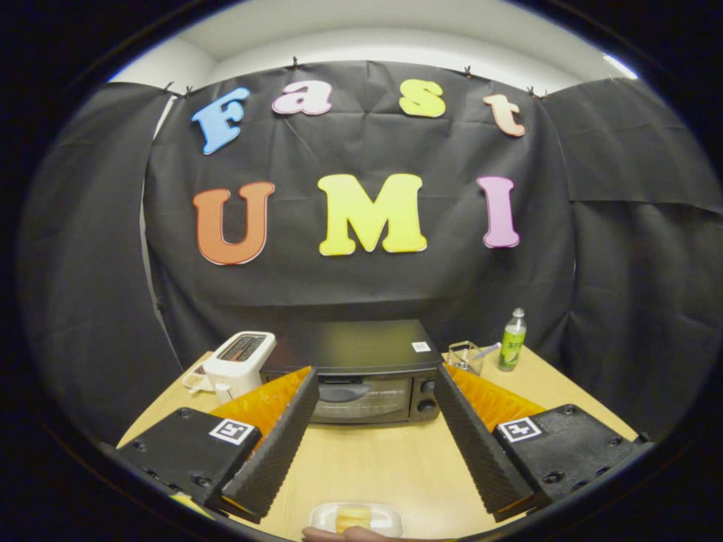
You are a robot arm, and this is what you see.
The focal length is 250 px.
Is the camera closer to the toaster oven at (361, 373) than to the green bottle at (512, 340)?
yes
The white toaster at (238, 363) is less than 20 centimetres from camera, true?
no
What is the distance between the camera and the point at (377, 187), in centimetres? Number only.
77.1
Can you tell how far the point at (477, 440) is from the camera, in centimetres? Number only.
6.4
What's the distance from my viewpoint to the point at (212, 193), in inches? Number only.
28.4
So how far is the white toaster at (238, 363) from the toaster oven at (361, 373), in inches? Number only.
10.3
